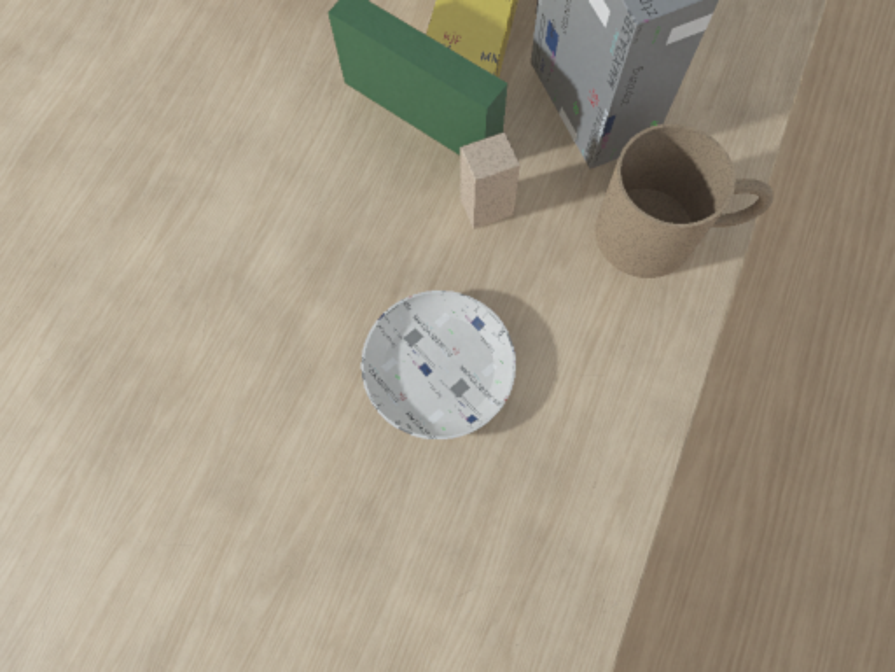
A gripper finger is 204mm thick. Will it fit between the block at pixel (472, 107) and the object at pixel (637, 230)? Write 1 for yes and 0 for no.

0

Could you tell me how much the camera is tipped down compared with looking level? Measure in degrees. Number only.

72

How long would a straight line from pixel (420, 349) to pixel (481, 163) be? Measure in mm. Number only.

142

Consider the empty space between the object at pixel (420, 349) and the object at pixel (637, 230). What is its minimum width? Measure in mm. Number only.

102

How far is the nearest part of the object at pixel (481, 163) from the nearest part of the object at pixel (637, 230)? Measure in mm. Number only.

65

